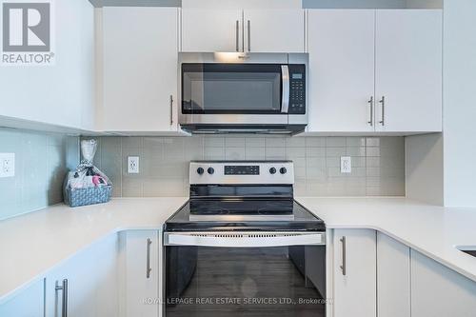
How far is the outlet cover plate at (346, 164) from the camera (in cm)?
203.1
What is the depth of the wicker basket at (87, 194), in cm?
174.8
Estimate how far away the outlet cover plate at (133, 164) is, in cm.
200.6
